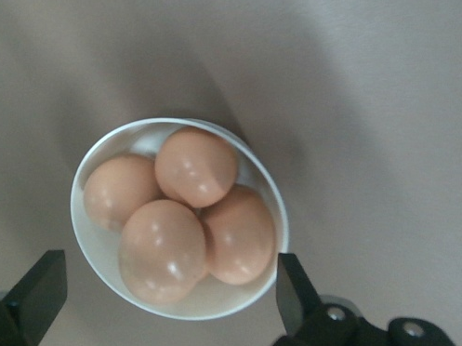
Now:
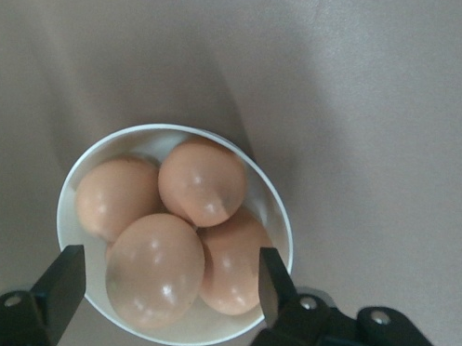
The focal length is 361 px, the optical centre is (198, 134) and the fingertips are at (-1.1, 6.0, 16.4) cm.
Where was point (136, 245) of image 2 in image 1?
[138, 231]
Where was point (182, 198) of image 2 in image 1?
[176, 183]
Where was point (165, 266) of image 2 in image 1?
[167, 247]
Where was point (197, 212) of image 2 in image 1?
[192, 195]
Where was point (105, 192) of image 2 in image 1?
[109, 187]
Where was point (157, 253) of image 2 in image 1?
[159, 236]
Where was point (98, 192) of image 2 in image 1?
[102, 189]
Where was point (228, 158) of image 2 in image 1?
[215, 142]
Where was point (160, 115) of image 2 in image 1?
[153, 111]
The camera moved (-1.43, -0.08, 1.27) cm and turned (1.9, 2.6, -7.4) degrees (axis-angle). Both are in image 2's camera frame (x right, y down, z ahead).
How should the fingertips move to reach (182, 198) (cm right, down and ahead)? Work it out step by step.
Match in image 1: (176, 183)
Lens distortion: small
With the camera's turn undone = (176, 183) rotated by (-1.9, -2.6, 7.4) degrees = (152, 191)
Disparity in x = 152 − 182 = -30 px
Pixels from centre = 152 − 198 = -46 px
Depth = (focal length × move right − pixels from centre × move ahead) ÷ disparity = (361 × (-1.43) − (-46) × 1.27) ÷ (-30) = (-516.23 − (-58.42)) ÷ (-30) = -457.81 ÷ (-30) = 15.3 cm
Right of the camera = (x − centre x) × depth ÷ focal length = (182 − 198) × 15.3 ÷ 361 = -0.7 cm
Down from the camera = (y − centre y) × depth ÷ focal length = (198 − 134) × 15.3 ÷ 361 = 2.7 cm
Offset = (right, down, depth) − fingertips = (-0.7, 2.7, 15.3) − (-1.1, 6.0, 16.4) = (0.4, -3.3, -1.1) cm
Between the fingers? no
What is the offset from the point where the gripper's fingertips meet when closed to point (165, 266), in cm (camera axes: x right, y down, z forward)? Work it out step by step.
Match in image 1: (167, 247)
Lens distortion: small
With the camera's turn undone = (167, 247) rotated by (-1.9, -2.6, 7.4) degrees = (135, 255)
Disparity in x = 135 − 165 = -30 px
Pixels from centre = 135 − 198 = -63 px
Depth = (focal length × move right − pixels from centre × move ahead) ÷ disparity = (361 × (-1.43) − (-63) × 1.27) ÷ (-30) = (-516.23 − (-80.01)) ÷ (-30) = -436.22 ÷ (-30) = 14.5 cm
Right of the camera = (x − centre x) × depth ÷ focal length = (165 − 198) × 14.5 ÷ 361 = -1.3 cm
Down from the camera = (y − centre y) × depth ÷ focal length = (266 − 134) × 14.5 ÷ 361 = 5.3 cm
Offset = (right, down, depth) − fingertips = (-1.3, 5.3, 14.5) − (-1.1, 6.0, 16.4) = (-0.2, -0.7, -1.9) cm
Between the fingers? yes
